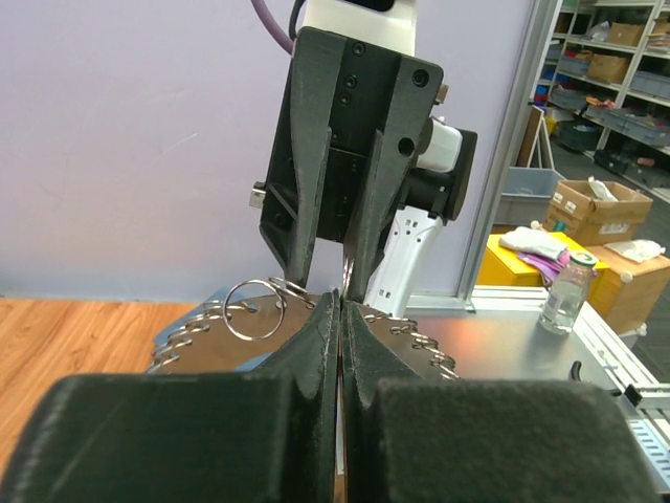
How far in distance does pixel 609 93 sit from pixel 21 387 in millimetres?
6397

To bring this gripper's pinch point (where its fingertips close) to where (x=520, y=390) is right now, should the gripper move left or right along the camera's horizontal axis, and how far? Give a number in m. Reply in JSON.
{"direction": "right", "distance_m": 0.016}

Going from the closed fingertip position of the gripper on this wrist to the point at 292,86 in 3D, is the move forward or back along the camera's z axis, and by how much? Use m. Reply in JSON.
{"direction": "forward", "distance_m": 0.031}

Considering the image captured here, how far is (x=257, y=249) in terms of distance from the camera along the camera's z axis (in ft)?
2.769

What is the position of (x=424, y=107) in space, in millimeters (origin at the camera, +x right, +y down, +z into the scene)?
(38, -68, 188)

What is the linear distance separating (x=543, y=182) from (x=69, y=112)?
7.752ft

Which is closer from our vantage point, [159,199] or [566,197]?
[159,199]

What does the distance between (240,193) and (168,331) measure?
0.929ft

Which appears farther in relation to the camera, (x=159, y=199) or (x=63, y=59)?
(x=159, y=199)

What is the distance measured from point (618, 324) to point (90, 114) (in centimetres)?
176.0

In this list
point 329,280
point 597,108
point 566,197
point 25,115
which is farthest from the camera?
point 597,108

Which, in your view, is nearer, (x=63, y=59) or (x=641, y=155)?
(x=63, y=59)

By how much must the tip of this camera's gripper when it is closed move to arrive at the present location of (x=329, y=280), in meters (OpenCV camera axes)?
(-0.026, 0.037, 0.752)

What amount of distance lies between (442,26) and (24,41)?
25.74 inches

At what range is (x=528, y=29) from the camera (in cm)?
65.2

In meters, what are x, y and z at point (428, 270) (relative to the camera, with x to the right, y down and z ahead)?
(0.188, 0.034, 0.885)

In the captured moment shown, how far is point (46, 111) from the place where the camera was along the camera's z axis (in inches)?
26.89

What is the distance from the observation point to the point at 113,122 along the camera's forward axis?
699 millimetres

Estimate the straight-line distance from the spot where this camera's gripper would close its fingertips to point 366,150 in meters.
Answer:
0.095

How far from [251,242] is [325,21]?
2.193 feet

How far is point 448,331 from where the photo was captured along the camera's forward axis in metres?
0.820

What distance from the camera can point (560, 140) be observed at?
202.55 inches

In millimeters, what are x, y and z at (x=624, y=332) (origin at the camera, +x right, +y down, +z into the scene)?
(1115, 305, 1592)

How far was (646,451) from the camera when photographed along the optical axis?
0.613 metres

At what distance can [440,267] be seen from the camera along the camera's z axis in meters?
0.884

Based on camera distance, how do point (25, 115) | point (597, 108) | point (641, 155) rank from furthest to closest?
point (597, 108) > point (641, 155) > point (25, 115)

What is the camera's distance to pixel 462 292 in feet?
2.985
